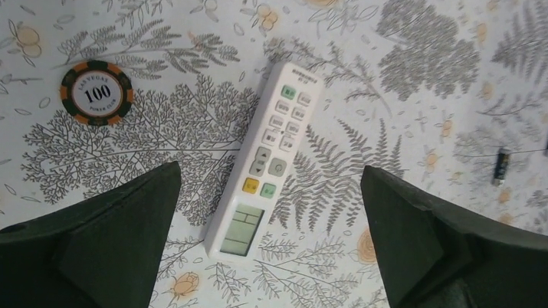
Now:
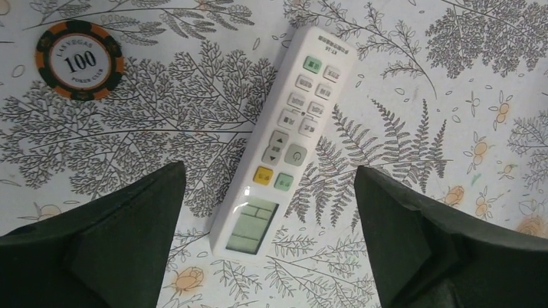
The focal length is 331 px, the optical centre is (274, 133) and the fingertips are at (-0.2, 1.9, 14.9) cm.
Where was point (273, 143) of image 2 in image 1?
[259, 157]
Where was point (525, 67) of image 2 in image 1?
[460, 90]
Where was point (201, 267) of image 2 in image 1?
[197, 272]
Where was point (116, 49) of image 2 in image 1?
[127, 83]
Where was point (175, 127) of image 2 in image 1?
[175, 147]
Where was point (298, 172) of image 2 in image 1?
[280, 182]
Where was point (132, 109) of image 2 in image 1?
[139, 133]
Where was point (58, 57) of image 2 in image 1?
[79, 90]
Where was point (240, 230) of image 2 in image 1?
[232, 234]
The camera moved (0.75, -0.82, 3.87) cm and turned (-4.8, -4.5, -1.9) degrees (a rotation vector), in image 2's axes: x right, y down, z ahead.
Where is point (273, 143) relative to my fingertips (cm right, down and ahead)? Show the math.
Same point in image 1: (259, 157)
Lens distortion: small
With the camera's turn undone = (259, 157) rotated by (4.8, 4.5, 1.9) degrees = (285, 129)
Shift in y = 129 - 143 = -14 px
Pixels from centre = 129 - 133 = -4 px
Depth = (focal length * move down - pixels from centre * move ahead) / shift = (331 * (-0.82) - (-4) * 3.87) / (-14) = (-271.42 - (-15.48)) / (-14) = -255.94 / (-14) = 18.3 cm
Right of the camera = (x - centre x) * depth / focal length = (273 - 274) * 18.3 / 331 = -0.1 cm
Down from the camera = (y - centre y) * depth / focal length = (143 - 133) * 18.3 / 331 = 0.6 cm
From the fingertips = (right, down, depth) - fingertips = (-0.1, 0.6, 18.3) - (-0.2, 1.9, 14.9) = (0.1, -1.3, 3.4) cm
Between the fingers? no
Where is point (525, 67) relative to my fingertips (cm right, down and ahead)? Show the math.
Same point in image 1: (460, 90)
Lens distortion: small
With the camera's turn undone = (460, 90) rotated by (4.8, 4.5, 1.9) degrees = (501, 66)
Shift in x = 501 - 525 = -24 px
Pixels from centre = 501 - 274 = 227 px
Depth = (focal length * move right - pixels from centre * move ahead) / shift = (331 * 0.75 - 227 * 3.87) / (-24) = (248.25 - 878.49) / (-24) = -630.24 / (-24) = 26.3 cm
Right of the camera: about 20.3 cm
Down from the camera: about -5.3 cm
From the fingertips = (right, down, depth) - fingertips = (20.3, -5.3, 26.3) - (-0.2, 1.9, 14.9) = (20.5, -7.2, 11.4) cm
Between the fingers? no
